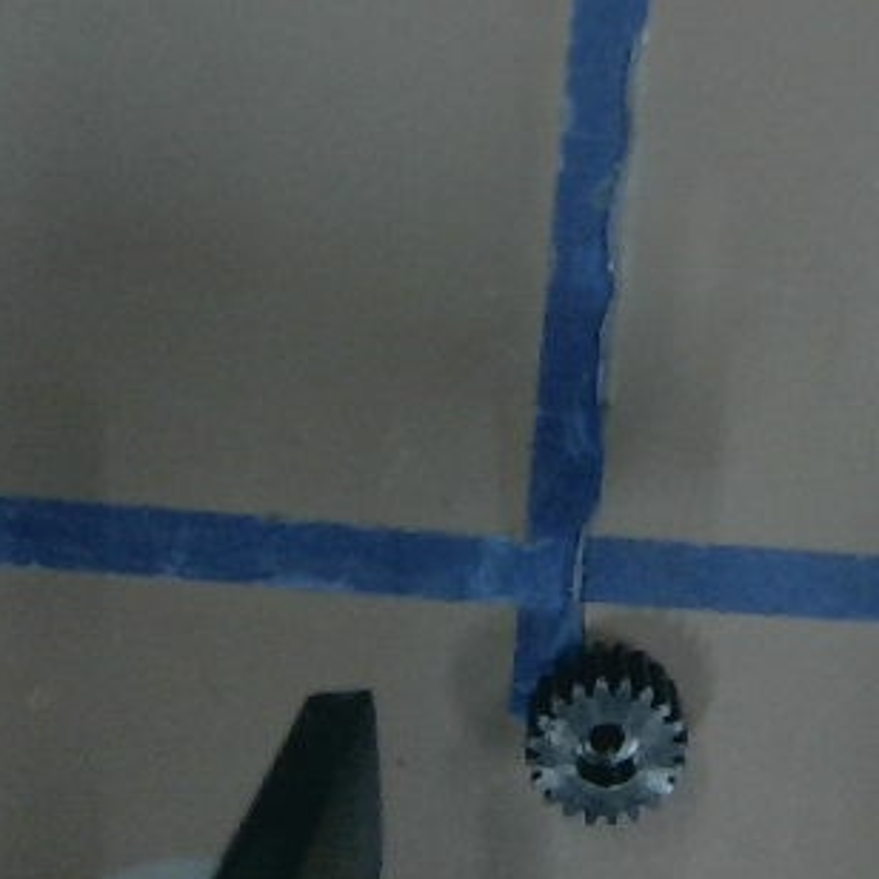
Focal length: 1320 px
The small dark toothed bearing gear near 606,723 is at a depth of 18 cm.
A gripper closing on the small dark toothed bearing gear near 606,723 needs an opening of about 2 cm.
